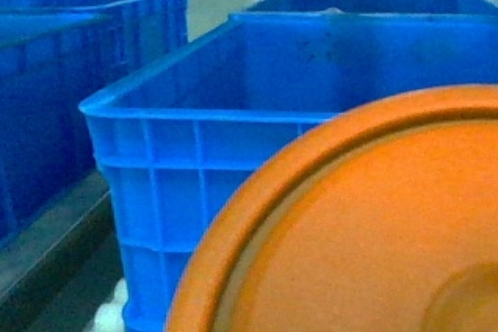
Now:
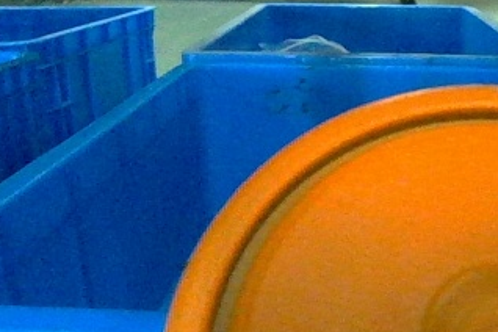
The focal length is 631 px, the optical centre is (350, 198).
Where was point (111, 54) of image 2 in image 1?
[155, 25]
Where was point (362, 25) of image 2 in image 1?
[372, 1]
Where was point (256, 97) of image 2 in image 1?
[289, 47]
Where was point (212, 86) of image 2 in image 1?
[254, 38]
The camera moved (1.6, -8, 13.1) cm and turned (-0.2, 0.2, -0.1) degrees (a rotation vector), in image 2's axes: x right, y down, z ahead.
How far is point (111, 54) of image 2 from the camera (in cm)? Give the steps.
In image 1: (155, 25)
Lens distortion: small
With the camera's turn undone = (155, 25) rotated by (0.2, -0.2, 0.1) degrees = (153, 22)
Disparity in x = 153 − 111 = 42 px
Pixels from centre = 153 − 350 = -197 px
Depth = (focal length × move right − pixels from centre × move ahead) ÷ disparity = (631 × 1.6 − (-197) × 13.1) ÷ 42 = (1009.6 − (-2580.7)) ÷ 42 = 3590.3 ÷ 42 = 85.5 cm
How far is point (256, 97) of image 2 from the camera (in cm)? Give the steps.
In image 1: (289, 47)
Lens distortion: small
With the camera's turn undone = (289, 47) rotated by (0.2, -0.2, 0.1) degrees = (287, 45)
Disparity in y = 45 − 97 = -52 px
Pixels from centre = 45 − 198 = -153 px
Depth = (focal length × move down − pixels from centre × move ahead) ÷ disparity = (631 × (-8) − (-153) × 13.1) ÷ (-52) = (-5048 − (-2004.3)) ÷ (-52) = -3043.7 ÷ (-52) = 58.5 cm
